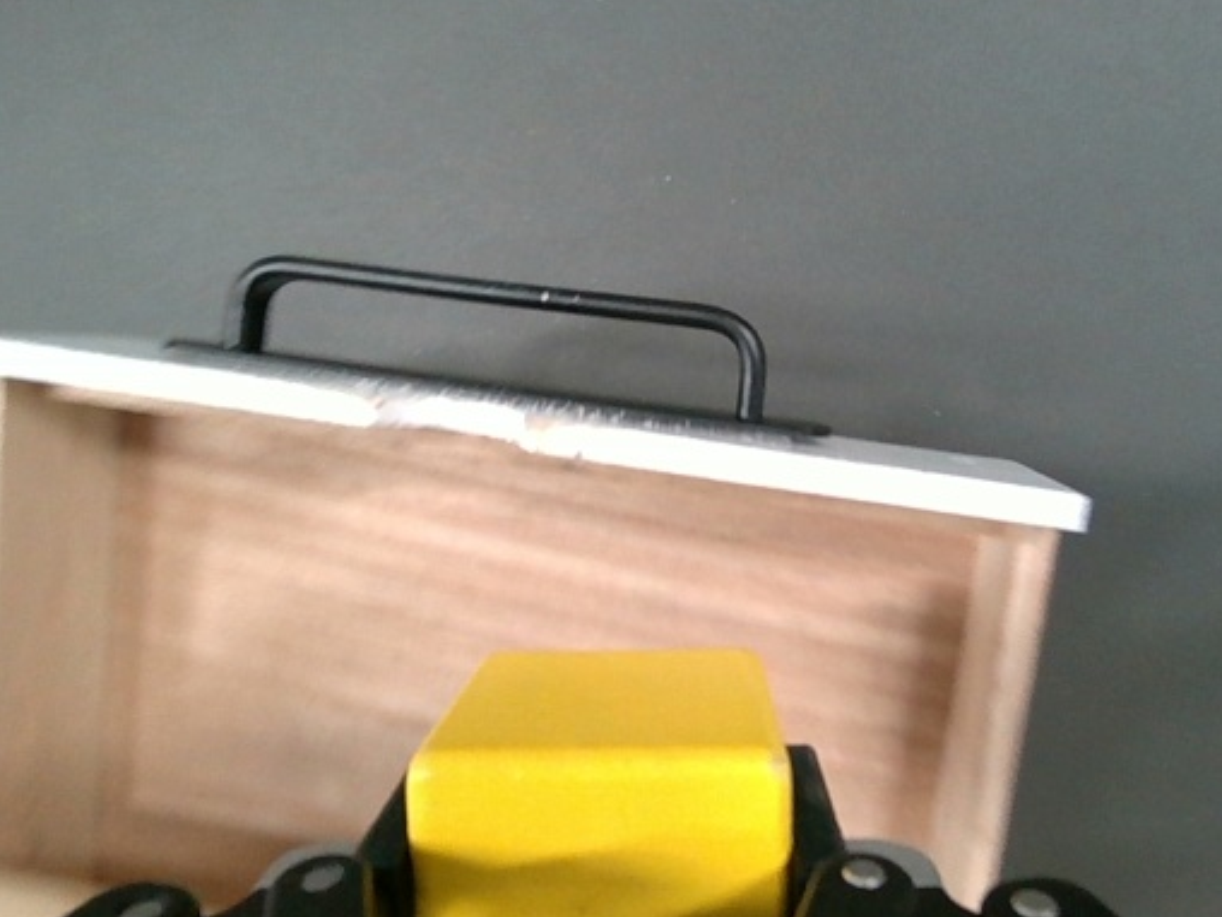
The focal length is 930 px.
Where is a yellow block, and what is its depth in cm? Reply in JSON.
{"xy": [600, 797], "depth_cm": 11.9}
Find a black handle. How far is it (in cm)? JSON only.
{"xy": [253, 292], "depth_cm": 28.5}
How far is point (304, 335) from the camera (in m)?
0.430
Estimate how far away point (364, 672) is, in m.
0.325
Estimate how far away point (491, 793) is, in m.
0.119
